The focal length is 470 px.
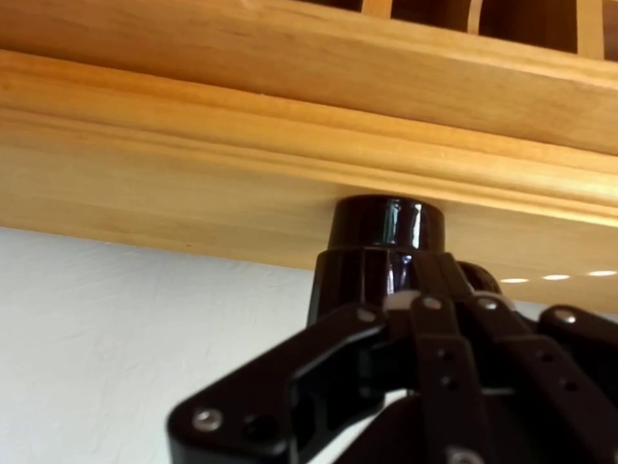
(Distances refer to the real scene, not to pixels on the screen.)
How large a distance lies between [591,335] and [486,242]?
0.175 m

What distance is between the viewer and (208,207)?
289 millimetres

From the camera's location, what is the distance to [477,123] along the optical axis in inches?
9.10

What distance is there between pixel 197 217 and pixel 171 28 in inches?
5.12

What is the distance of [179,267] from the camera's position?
1.490 feet

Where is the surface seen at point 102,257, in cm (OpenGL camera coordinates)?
(-19.0, -2.4, -45.4)

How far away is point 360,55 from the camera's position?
0.208 meters

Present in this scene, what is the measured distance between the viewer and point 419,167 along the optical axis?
0.211 metres

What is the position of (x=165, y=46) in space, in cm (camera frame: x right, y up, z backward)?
(-6.3, 8.3, -21.7)

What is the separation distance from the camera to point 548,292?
39.0 cm

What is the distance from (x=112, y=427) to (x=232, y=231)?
0.727ft

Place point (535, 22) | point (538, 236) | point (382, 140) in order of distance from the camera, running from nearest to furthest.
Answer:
1. point (382, 140)
2. point (538, 236)
3. point (535, 22)

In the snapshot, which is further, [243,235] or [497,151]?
[243,235]

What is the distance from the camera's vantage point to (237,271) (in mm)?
456

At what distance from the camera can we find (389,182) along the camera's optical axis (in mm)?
219

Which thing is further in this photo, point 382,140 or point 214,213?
point 214,213

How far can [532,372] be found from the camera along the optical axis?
8.9 centimetres

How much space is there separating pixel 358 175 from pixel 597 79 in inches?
4.58

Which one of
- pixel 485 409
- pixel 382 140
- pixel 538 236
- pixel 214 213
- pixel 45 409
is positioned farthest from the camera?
pixel 45 409

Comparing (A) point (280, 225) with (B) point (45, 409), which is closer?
(A) point (280, 225)

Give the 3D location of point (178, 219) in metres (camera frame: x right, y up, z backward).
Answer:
(-0.087, 0.008, -0.325)

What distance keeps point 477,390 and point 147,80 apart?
19.4 cm

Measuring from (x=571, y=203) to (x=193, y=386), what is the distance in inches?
13.59
